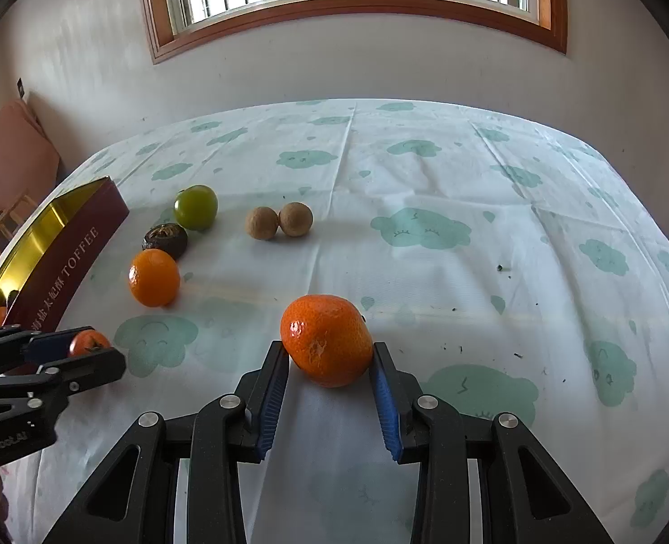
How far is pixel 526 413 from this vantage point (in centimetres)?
9.5

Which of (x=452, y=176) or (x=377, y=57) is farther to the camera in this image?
(x=377, y=57)

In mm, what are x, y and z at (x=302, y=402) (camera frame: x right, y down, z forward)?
(-14, 57, 112)

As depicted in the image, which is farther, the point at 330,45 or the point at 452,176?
the point at 330,45

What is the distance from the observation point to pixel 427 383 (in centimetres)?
11.3

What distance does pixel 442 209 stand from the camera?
19.5 centimetres

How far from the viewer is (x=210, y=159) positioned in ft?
0.97

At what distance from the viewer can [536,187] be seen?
21.8 centimetres

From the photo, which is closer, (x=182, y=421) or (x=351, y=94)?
(x=182, y=421)

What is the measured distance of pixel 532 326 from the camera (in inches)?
4.90

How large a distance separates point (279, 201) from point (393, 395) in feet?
0.58

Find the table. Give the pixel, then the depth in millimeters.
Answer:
[551,241], 166 millimeters

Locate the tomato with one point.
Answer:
(88, 340)

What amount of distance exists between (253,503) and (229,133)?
16.97 inches

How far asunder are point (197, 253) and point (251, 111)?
0.38 meters

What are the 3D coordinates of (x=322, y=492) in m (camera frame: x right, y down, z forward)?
(-0.004, 0.087, 0.085)

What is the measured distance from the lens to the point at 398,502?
0.08m

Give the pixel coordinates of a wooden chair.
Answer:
(1, 228)

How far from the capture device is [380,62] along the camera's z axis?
658 mm

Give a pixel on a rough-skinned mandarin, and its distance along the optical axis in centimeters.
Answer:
[326, 338], 9.5 centimeters

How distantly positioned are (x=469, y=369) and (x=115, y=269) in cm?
26.2
